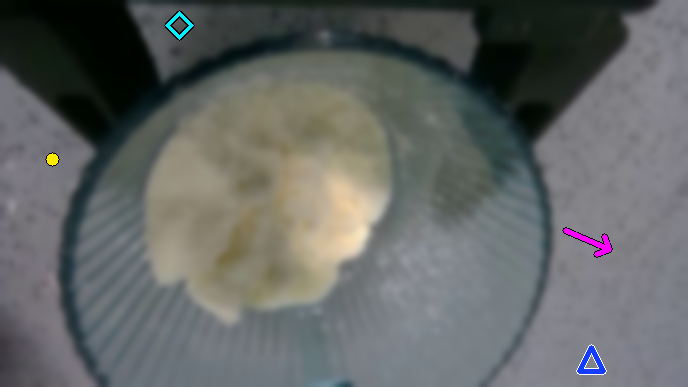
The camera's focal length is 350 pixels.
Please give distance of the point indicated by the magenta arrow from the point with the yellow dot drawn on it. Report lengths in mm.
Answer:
Looks like 294mm.
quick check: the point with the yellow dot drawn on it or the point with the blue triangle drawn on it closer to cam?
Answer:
The point with the yellow dot drawn on it is closer.
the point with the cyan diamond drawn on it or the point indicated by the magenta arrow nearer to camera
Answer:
That would be the point with the cyan diamond drawn on it.
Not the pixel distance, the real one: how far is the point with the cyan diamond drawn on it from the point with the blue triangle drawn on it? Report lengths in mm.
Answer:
About 318mm.
